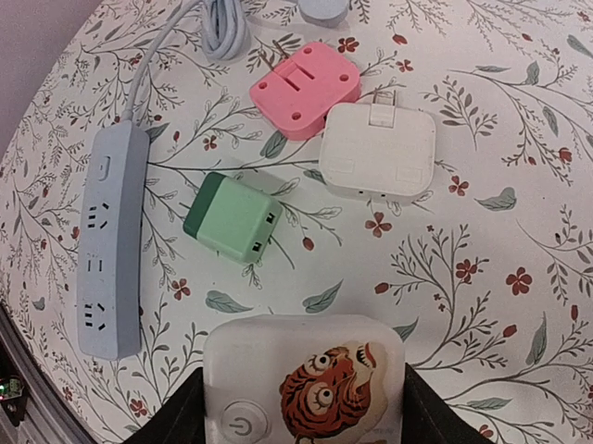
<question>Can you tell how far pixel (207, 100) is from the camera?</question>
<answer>about 22.4 cm</answer>
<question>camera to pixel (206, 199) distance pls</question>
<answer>about 17.5 cm</answer>
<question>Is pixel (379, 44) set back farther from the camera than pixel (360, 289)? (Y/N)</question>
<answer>Y</answer>
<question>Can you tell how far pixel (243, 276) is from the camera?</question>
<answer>about 18.9 cm</answer>
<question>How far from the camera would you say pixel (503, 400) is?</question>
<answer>about 13.8 cm</answer>
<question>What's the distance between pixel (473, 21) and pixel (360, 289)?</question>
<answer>about 22.2 cm</answer>
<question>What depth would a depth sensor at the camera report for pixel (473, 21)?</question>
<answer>about 18.9 cm</answer>
